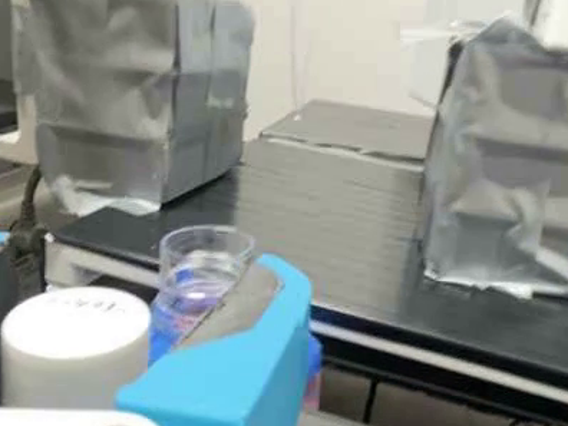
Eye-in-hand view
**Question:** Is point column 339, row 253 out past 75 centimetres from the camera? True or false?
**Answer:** False

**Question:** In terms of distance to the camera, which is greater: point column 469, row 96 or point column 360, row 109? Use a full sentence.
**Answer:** Out of point column 469, row 96 and point column 360, row 109, the one further from the camera is point column 360, row 109.

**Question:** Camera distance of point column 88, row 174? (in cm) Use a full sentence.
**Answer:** From the lens, point column 88, row 174 is about 36.8 centimetres away.

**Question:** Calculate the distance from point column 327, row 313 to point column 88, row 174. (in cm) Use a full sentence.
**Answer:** From point column 327, row 313 to point column 88, row 174 it is 17.8 centimetres.

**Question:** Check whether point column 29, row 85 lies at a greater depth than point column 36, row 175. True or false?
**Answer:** False

